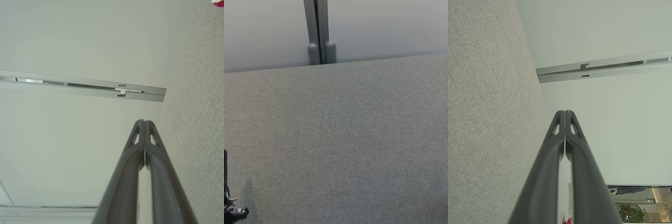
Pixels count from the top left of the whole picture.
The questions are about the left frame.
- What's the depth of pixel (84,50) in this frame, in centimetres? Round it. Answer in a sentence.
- The distance from the camera to pixel (84,50) is 56 centimetres.
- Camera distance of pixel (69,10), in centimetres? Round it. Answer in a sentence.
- Looking through the camera, pixel (69,10) is about 51 centimetres away.
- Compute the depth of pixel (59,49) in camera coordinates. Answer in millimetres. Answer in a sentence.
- The distance between the lens and pixel (59,49) is 560 millimetres.
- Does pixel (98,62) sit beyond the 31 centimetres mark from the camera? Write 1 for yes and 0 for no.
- 1
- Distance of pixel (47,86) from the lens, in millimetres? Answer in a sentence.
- Pixel (47,86) appears at a camera distance of 624 millimetres.
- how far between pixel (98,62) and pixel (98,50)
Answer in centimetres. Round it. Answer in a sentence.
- The segment joining pixel (98,62) and pixel (98,50) has a length of 4 centimetres.
